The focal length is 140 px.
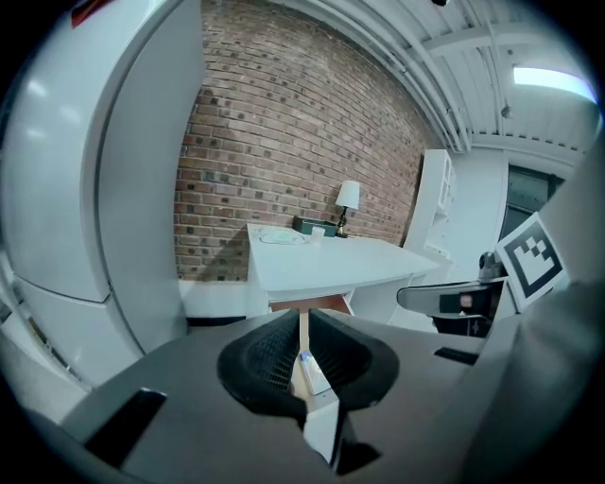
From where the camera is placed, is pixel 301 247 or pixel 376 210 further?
pixel 376 210

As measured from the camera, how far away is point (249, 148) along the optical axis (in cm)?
69.9

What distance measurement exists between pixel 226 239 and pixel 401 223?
6.218 ft

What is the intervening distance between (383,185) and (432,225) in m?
0.944

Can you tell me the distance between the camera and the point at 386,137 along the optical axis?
1.109 metres

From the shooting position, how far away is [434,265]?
0.885 metres

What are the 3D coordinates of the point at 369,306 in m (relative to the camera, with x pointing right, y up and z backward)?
(0.506, -0.532, -1.027)

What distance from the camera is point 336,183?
1.024 m

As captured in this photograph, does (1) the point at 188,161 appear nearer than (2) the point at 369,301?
Yes

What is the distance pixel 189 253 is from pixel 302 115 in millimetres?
1131

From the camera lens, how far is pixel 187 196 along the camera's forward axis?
2.086 ft

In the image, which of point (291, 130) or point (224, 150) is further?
point (291, 130)

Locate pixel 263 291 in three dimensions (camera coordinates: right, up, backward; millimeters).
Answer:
(-93, -112, -294)

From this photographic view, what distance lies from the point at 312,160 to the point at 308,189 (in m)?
0.202

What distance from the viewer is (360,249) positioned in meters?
0.837

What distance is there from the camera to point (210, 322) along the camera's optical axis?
88.8cm

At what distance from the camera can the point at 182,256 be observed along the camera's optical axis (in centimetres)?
71.4
